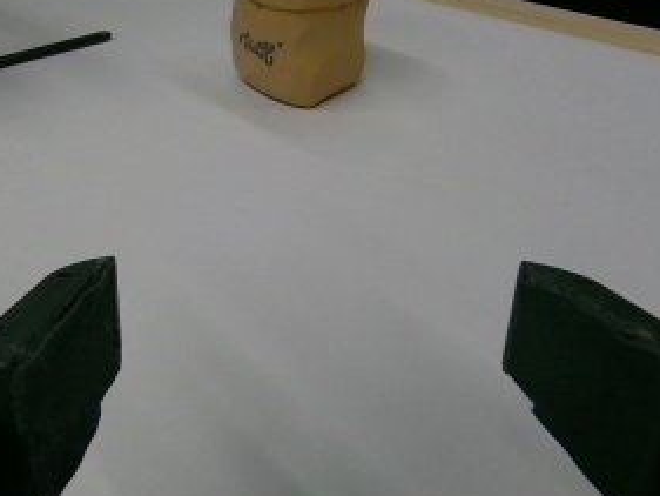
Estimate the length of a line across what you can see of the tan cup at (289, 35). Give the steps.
Physical size ≈ 8.0 cm
Edge pixels: (231, 35), (362, 35)
Apparent size = 362 − 231 = 131 px
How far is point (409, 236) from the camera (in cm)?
22.7
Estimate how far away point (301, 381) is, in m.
0.18
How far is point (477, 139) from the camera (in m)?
0.27
